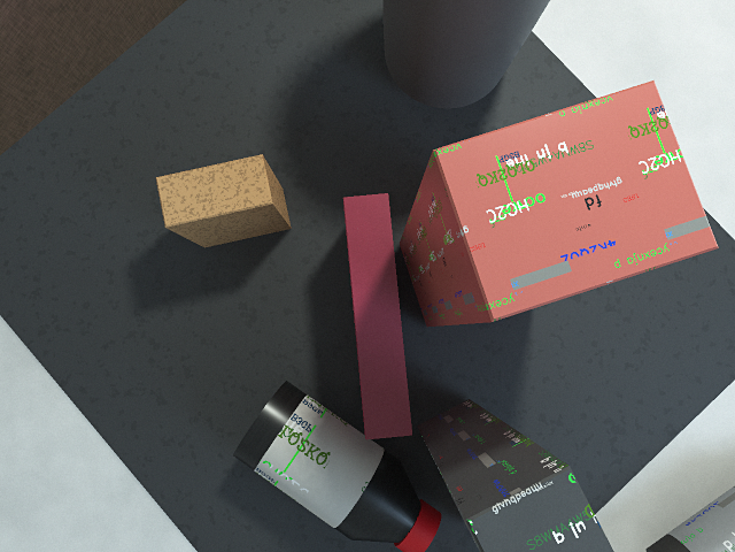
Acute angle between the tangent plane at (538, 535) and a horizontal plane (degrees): 0
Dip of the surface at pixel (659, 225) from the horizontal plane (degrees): 0
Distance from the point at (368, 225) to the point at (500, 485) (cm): 15.3
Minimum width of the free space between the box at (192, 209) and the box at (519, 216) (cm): 7.2
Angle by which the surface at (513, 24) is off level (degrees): 89
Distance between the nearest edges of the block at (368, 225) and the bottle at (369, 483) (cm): 0.6
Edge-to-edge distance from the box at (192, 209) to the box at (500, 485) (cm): 15.2
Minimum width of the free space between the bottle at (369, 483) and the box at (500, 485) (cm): 1.0
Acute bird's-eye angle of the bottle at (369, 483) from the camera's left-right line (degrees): 34
